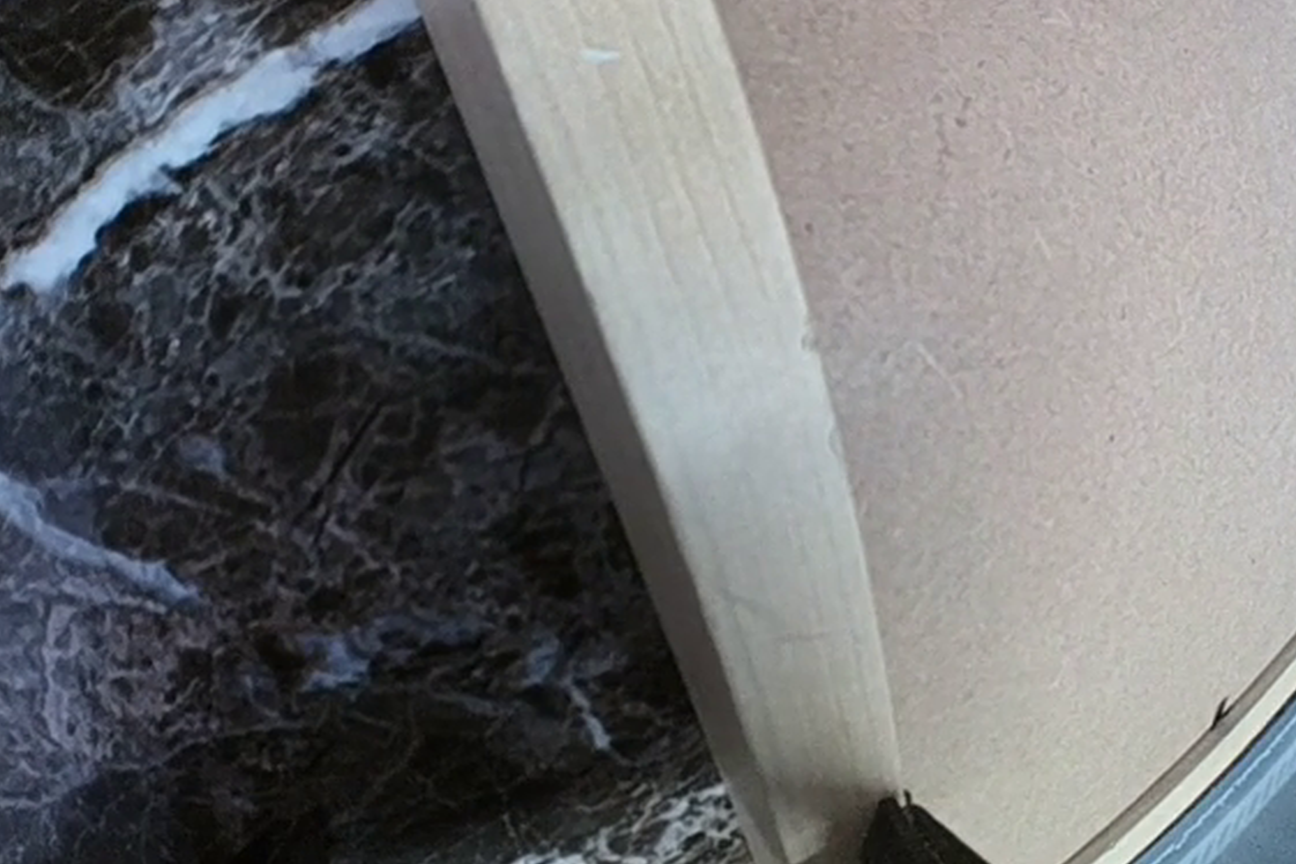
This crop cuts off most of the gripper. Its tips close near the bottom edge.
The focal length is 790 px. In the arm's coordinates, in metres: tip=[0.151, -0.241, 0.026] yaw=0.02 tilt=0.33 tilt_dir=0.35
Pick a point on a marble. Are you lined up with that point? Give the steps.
Marble: at (243, 541)
Going straight down, the gripper lands at: (563, 786)
Offset right in the image ≈ -0.036 m
Offset up in the image ≈ 0.045 m
Image right, in the arm's axes = (cos(yaw), sin(yaw)) = (cos(0.02), sin(0.02)) = (1.000, 0.020)
Image up, in the arm's axes = (-sin(yaw), cos(yaw)) = (-0.020, 1.000)
Move = offset right × image right + offset up × image up = -0.036 × (1.000, 0.020) + 0.045 × (-0.020, 1.000) = (-0.037, 0.044) m
New position = tip + move = (0.151, -0.241) + (-0.037, 0.044) = (0.114, -0.197) m
Length of the move = √((-0.037)² + 0.044²) = 0.057 m
Lined up (within 0.02 m)? 0.057 ≥ 0.02, so no
